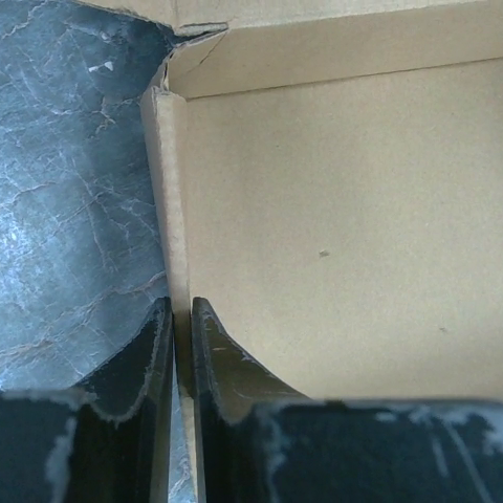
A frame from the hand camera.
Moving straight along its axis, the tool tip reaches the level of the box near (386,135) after 7.8 cm.
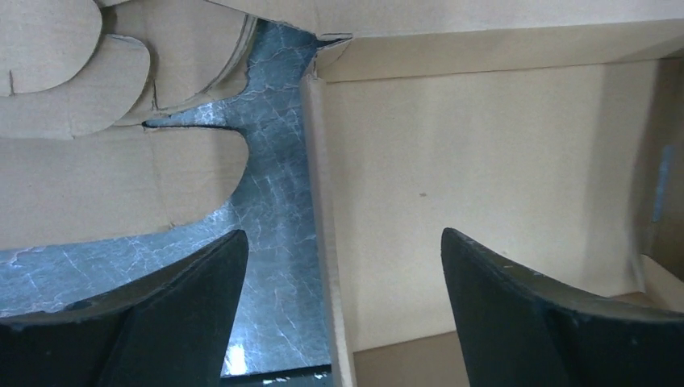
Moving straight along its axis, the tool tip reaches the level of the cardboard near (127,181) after 4.3 cm.
